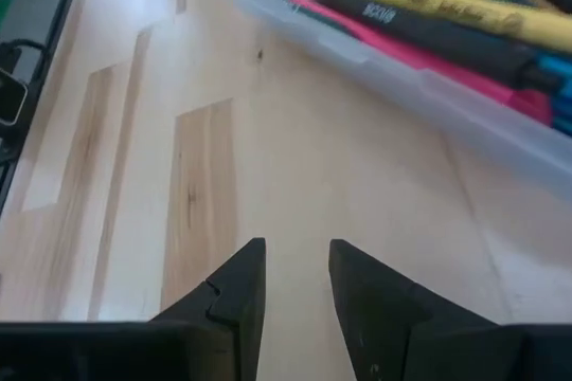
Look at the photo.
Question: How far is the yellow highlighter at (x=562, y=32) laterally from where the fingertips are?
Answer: 0.080 m right

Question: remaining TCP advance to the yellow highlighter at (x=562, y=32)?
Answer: 0.019 m

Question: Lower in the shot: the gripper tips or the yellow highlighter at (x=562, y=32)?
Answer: the gripper tips

